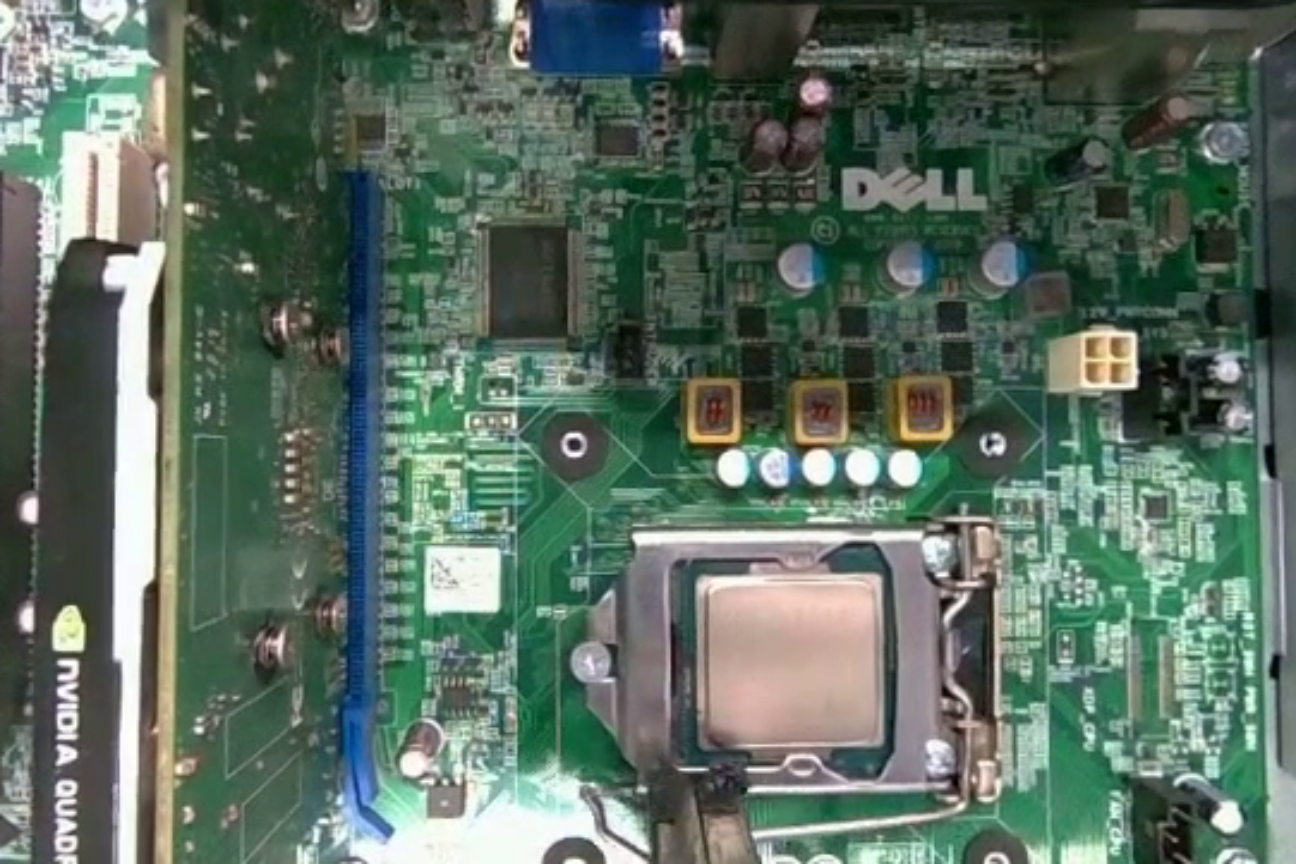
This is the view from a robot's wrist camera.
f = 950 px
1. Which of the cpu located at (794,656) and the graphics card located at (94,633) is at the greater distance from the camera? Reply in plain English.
Checking the cpu located at (794,656) against the graphics card located at (94,633), the farther from the camera turns out to be the cpu.
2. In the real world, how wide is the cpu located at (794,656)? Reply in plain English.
The cpu located at (794,656) has a width of 3.2 cm.
